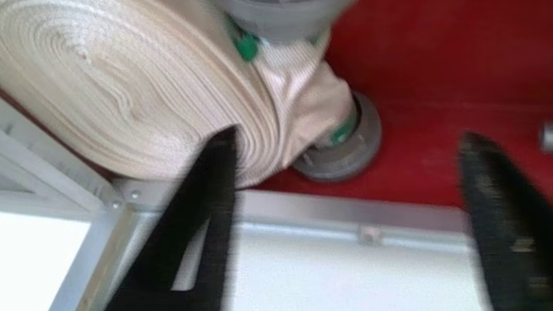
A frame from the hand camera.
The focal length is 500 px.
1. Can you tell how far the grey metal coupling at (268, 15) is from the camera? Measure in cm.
29.4 cm
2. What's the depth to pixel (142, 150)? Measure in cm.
46.1 cm
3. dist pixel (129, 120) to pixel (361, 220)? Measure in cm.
21.1 cm
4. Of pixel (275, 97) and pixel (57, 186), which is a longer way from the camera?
pixel (57, 186)
